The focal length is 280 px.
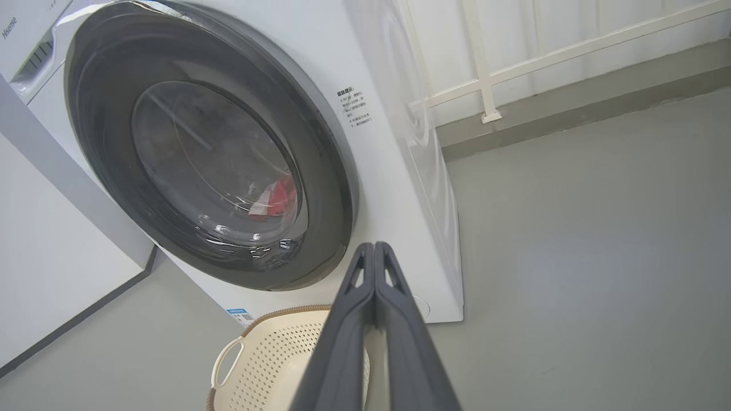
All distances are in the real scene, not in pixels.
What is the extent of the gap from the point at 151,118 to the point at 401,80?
1.301ft

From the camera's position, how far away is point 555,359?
1.386ft

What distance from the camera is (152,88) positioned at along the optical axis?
36.7 cm

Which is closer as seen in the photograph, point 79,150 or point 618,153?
point 79,150

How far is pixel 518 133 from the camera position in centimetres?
92.6

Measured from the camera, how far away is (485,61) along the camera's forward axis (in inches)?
35.18

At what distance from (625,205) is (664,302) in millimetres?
256

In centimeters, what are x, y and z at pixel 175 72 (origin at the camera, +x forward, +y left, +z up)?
(32.7, 22.8, 15.6)

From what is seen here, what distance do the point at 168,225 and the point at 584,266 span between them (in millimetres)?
795

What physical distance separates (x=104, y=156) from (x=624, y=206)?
1.003m

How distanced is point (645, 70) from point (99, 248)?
2273 mm

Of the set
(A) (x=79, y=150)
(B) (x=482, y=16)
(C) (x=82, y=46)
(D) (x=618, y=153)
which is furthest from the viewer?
(B) (x=482, y=16)

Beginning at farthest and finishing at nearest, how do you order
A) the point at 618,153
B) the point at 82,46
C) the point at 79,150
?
the point at 618,153, the point at 79,150, the point at 82,46

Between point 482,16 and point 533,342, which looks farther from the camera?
point 482,16

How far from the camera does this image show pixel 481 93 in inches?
38.20

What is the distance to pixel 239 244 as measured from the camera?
1.679 feet

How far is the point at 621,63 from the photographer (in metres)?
0.897

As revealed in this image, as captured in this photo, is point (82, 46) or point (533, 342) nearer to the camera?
point (82, 46)

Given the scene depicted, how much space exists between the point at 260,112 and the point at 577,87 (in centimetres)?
109.6

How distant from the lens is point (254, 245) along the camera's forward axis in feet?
1.650

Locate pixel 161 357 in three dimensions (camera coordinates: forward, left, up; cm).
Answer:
(84.3, 63.5, -48.7)

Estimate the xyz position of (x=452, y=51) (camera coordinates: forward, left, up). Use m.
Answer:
(0.917, -0.294, 0.505)

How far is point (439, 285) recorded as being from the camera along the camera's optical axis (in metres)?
0.472
